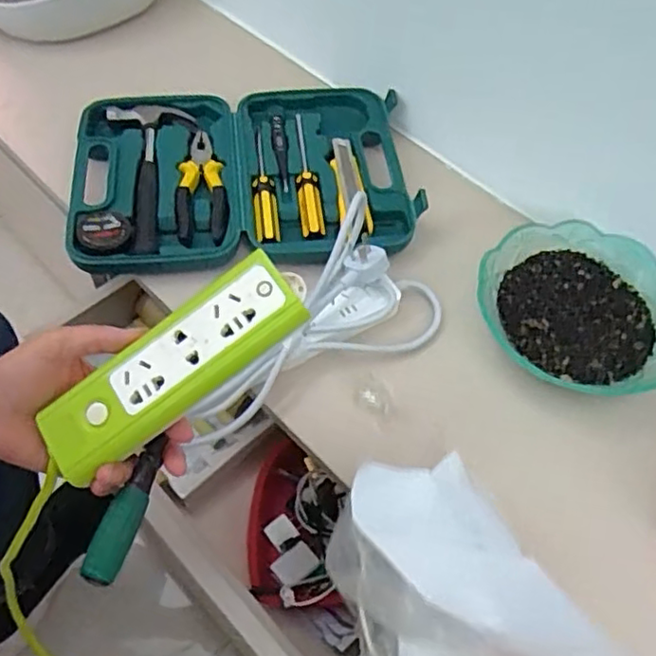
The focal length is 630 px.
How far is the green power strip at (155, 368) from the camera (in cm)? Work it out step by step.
Edges: (50, 460), (287, 282)
Real span: about 18.1 cm
Apparent span = sqrt((287 - 50)^2 + (460 - 282)^2) = 296 px
Depth = focal length * real span / apparent span = 630 * 18.1 / 296 = 38.5 cm
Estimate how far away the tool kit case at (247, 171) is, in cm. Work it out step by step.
Edges: (67, 212), (427, 196)
Real span: about 38.3 cm
Apparent span = sqrt((427 - 67)^2 + (212 - 196)^2) = 360 px
Depth = focal length * real span / apparent span = 630 * 38.3 / 360 = 67.0 cm
